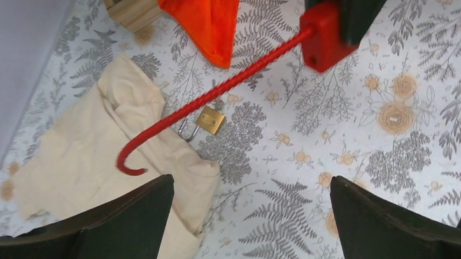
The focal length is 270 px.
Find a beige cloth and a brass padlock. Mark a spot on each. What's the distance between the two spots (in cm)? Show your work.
Beige cloth: pixel (71, 179), depth ≈ 39.7 cm
Brass padlock: pixel (210, 119), depth ≈ 39.5 cm
Offset in the image plane ≈ 22.2 cm
Depth offset = 39.7 - 39.5 = 0.2 cm
Distance = √(offset in the image plane² + depth offset²) = √(22.2² + 0.2²) = 22.2 cm
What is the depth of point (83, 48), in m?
0.494
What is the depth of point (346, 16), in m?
0.132
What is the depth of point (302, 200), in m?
0.360
